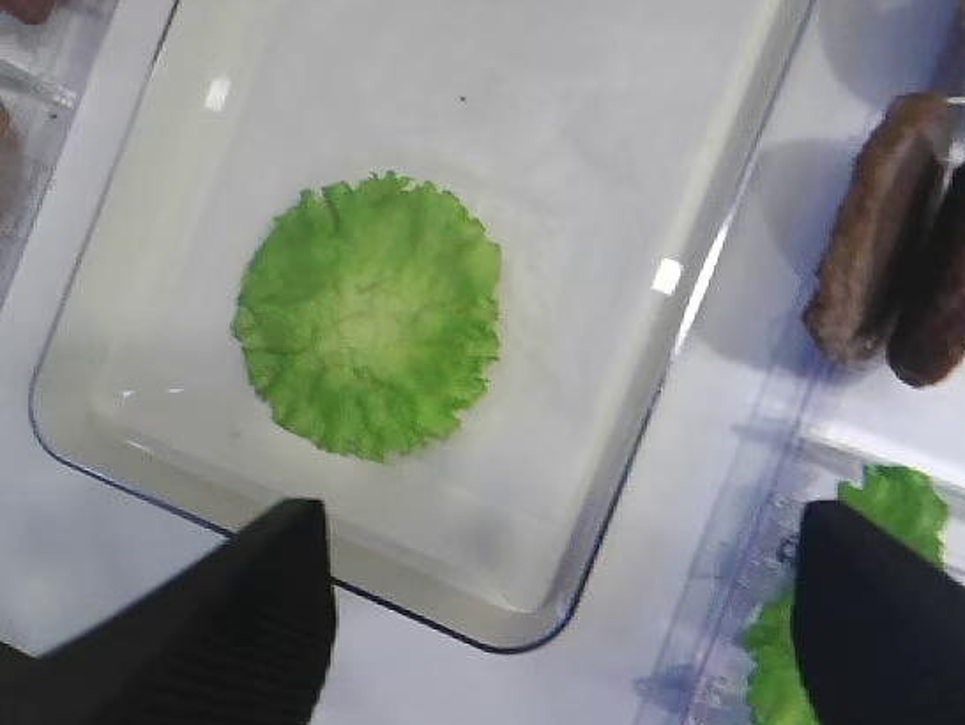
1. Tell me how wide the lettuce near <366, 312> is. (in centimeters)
About 11.2 centimeters across.
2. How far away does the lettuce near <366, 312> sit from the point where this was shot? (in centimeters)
Approximately 35.1 centimeters.
